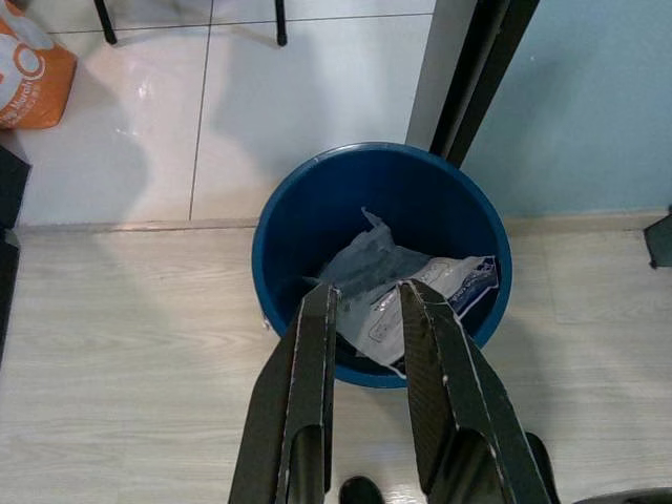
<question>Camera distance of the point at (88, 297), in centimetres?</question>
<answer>79.2 cm</answer>
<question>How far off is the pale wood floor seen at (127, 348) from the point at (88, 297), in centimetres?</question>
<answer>12.7 cm</answer>
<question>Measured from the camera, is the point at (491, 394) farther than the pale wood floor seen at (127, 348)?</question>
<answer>no</answer>
